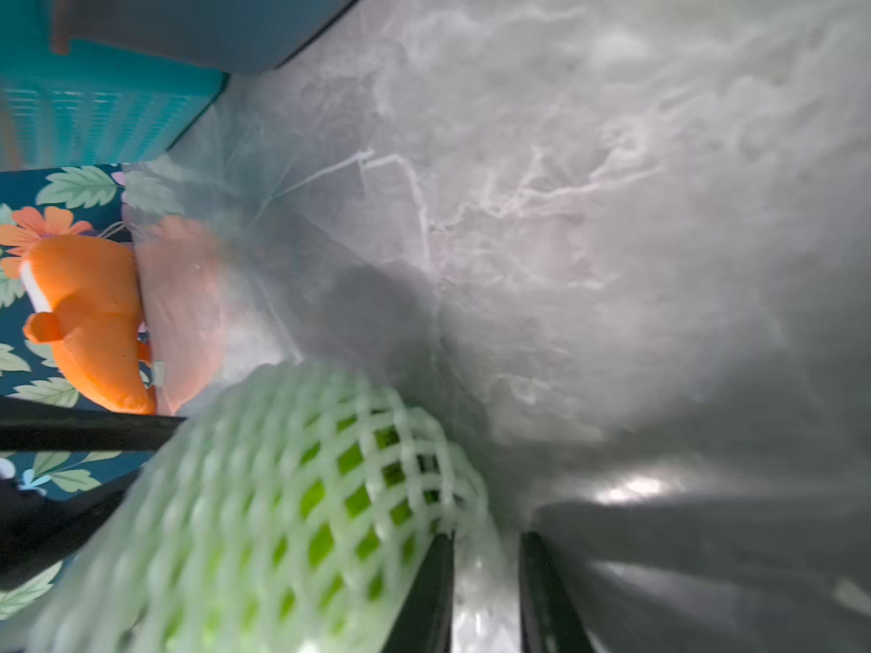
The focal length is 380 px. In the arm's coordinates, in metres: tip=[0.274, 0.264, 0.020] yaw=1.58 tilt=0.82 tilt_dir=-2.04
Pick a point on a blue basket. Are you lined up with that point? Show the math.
Blue basket: pixel (35, 108)
Going straight down, the gripper lands at: (477, 554)
Gap right in the picture ≈ -0.214 m
Gap up in the picture ≈ 0.136 m
Picture right, in the arm's axes = (cos(yaw), sin(yaw)) = (cos(1.58), sin(1.58)) = (-0.009, 1.000)
Picture up, in the arm's axes = (-sin(yaw), cos(yaw)) = (-1.000, -0.009)
Move = gap right × picture right + gap up × picture up = -0.214 × (-0.009, 1.000) + 0.136 × (-1.000, -0.009) = (-0.134, -0.215) m
New position = tip + move = (0.274, 0.264) + (-0.134, -0.215) = (0.140, 0.049) m
Distance to move = √((-0.134)² + (-0.215)²) = 0.253 m
Lined up (within 0.02 m)? 0.253 ≥ 0.02, so no
